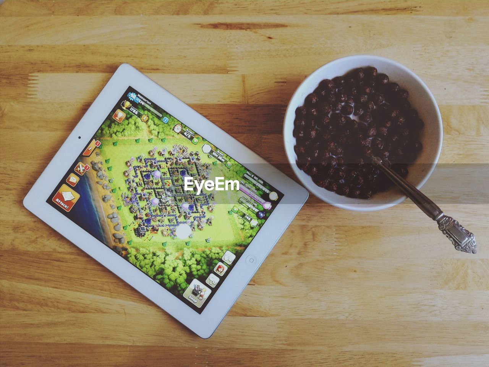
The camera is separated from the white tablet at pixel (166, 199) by 0.51 metres.
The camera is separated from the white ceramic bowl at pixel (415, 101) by 0.45 metres.
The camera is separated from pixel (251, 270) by 0.50 metres.
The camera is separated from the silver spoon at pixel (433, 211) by 0.41 metres.
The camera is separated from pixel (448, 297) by 0.50 metres.
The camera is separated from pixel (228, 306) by 0.50 metres.
